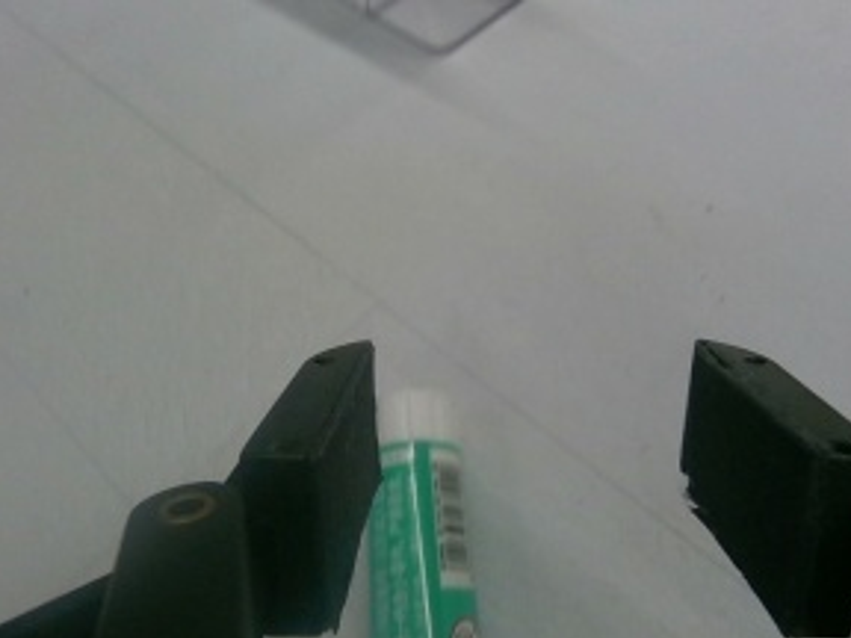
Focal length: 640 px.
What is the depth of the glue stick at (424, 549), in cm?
14.6
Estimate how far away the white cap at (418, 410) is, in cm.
16.3
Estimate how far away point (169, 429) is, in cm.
18.9
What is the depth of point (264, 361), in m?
0.199
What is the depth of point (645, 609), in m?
0.162
